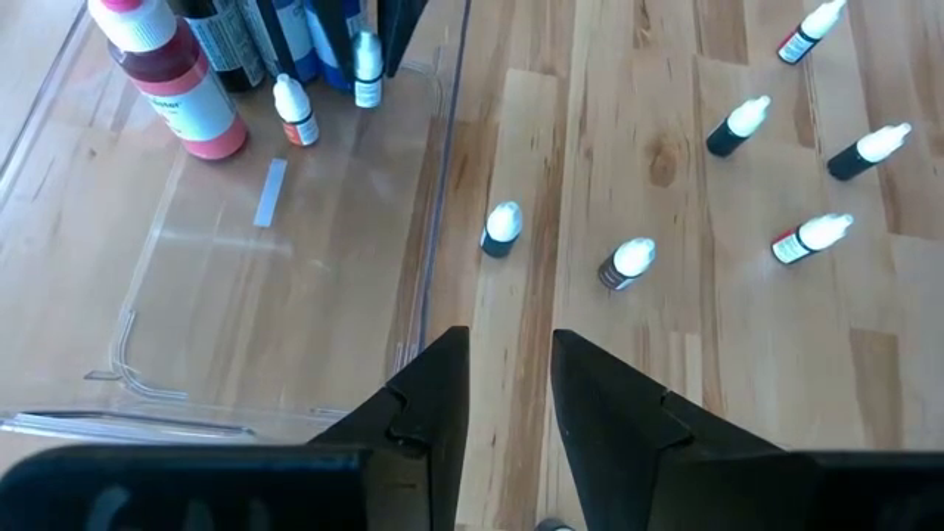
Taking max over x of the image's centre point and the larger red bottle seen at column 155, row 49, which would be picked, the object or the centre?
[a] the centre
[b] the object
[a]

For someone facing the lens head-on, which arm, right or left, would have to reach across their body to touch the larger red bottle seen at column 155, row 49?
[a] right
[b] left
[b]

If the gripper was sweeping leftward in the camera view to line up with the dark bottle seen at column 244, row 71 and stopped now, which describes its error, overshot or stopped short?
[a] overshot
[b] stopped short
[b]

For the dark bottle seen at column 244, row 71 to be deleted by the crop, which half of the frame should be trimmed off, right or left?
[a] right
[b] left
[b]

